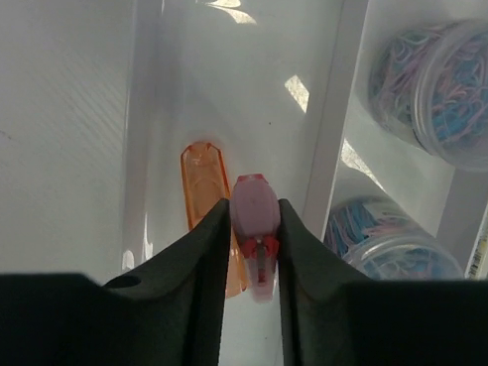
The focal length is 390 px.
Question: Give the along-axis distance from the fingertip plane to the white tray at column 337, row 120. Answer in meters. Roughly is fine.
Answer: Approx. 0.05 meters.

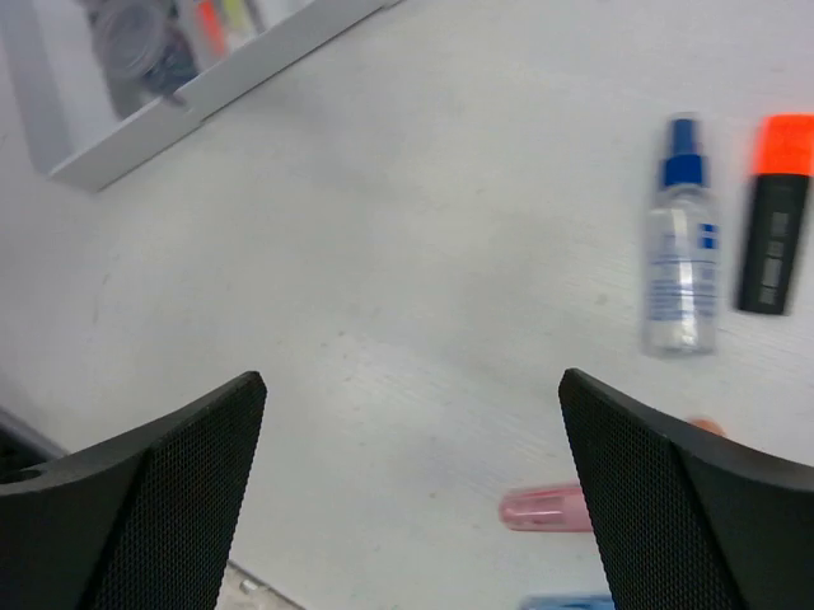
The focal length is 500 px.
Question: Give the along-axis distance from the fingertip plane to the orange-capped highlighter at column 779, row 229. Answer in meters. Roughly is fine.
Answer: Approx. 0.12 meters.

